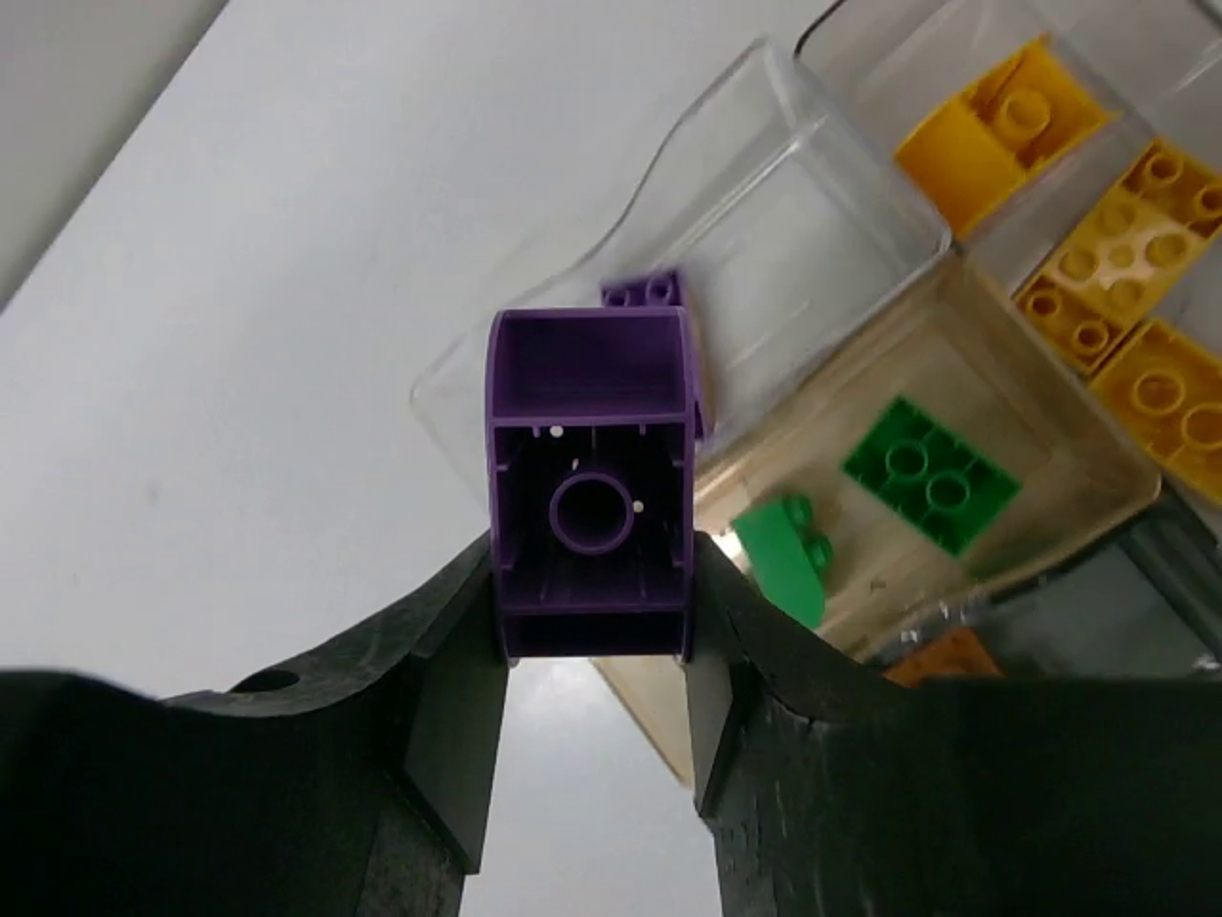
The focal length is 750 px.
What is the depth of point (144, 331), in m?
0.382
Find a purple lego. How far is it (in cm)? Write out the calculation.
Location: (587, 396)
Edge pixels: (587, 310), (595, 654)
Size in the image = √((595 − 587)² + (654 − 310)²) = 344 px
True size ≈ 5.8 cm
Distance = focal length × true size ÷ size in the image = 750 × 5.8 ÷ 344 = 12.6 cm
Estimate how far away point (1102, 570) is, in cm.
24.6
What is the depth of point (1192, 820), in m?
0.030
